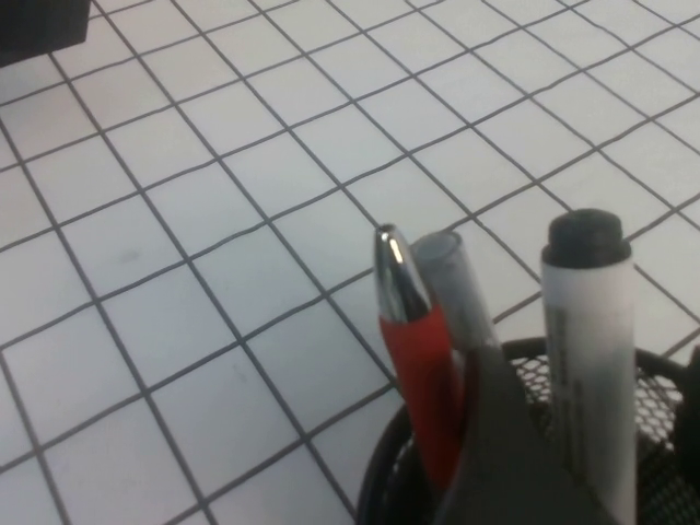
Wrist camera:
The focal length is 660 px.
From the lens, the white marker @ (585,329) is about 0.13 metres away.
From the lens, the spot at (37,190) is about 0.31 metres away.
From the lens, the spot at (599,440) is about 0.13 metres away.
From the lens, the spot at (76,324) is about 0.26 metres away.
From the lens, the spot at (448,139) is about 0.33 metres away.
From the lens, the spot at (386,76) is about 0.36 metres away.
